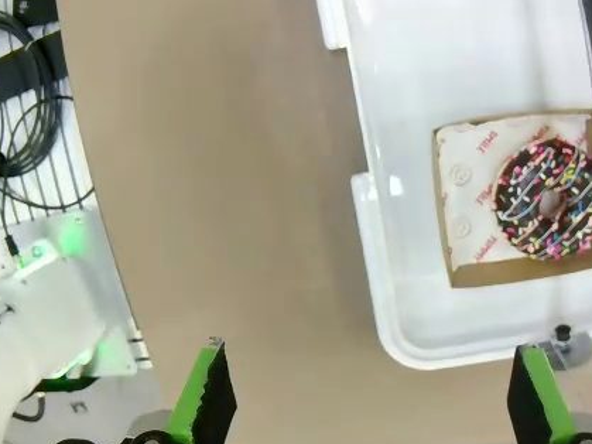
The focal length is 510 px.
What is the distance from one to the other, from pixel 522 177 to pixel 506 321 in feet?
0.47

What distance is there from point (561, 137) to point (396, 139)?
0.13 metres

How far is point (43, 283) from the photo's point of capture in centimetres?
58.6

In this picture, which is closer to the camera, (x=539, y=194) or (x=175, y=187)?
(x=539, y=194)

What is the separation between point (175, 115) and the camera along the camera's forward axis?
43.3 centimetres

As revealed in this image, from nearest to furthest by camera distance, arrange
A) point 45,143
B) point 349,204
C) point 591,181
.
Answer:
point 591,181
point 349,204
point 45,143

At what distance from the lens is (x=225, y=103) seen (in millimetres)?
424

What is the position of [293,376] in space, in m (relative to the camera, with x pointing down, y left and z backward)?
(0.149, 0.004, -0.482)

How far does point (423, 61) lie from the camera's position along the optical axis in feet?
1.25

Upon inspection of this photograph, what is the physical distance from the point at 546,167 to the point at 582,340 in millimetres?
172

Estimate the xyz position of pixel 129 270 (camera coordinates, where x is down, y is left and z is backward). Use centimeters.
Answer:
(4.7, 16.3, -48.2)

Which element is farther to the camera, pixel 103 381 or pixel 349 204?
pixel 103 381

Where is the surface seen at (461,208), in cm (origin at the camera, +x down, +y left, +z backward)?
(-1.1, -13.5, -40.5)

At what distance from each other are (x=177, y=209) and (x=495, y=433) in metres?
0.38

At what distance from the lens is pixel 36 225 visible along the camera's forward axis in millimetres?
658

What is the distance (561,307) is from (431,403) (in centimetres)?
15.6

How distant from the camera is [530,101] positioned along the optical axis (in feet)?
1.22

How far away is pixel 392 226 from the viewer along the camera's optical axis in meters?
0.42

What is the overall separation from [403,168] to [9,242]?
20.49 inches

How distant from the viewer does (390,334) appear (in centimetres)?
42.6

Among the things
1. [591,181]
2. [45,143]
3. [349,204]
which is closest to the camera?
[591,181]

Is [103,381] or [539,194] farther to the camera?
[103,381]

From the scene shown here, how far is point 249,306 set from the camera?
469mm
